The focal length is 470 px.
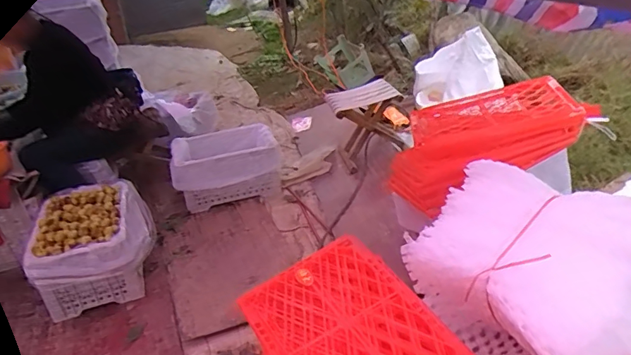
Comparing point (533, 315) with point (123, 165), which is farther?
point (123, 165)

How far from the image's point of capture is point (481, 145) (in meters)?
1.15

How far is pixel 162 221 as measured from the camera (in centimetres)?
209.5

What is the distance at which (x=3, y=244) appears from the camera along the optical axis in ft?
5.74

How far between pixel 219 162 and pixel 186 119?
739mm

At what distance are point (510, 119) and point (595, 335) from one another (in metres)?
0.56

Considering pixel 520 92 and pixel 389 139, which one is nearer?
pixel 520 92

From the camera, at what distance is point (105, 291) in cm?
153.0

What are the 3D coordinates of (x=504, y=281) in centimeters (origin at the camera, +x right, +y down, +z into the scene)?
(32.6, 17.9, 80.1)

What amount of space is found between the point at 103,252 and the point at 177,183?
624 millimetres

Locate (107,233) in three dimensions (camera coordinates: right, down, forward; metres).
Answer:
(-0.672, 0.180, 1.503)

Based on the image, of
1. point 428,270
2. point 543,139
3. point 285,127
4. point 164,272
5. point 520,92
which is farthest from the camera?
point 285,127

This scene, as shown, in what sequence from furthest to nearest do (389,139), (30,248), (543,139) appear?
(389,139) → (30,248) → (543,139)

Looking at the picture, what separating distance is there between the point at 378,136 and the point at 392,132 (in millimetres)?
113

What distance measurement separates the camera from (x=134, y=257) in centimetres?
147.9

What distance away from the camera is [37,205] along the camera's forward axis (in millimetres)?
1787

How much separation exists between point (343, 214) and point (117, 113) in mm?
1084

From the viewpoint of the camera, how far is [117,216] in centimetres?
159.6

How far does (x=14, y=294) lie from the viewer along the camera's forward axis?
161.7cm

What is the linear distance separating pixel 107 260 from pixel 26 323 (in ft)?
1.22

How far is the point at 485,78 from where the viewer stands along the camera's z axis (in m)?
2.01

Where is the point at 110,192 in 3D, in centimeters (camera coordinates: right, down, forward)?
(-77.3, 5.6, 175.6)

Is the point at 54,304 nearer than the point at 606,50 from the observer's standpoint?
Yes
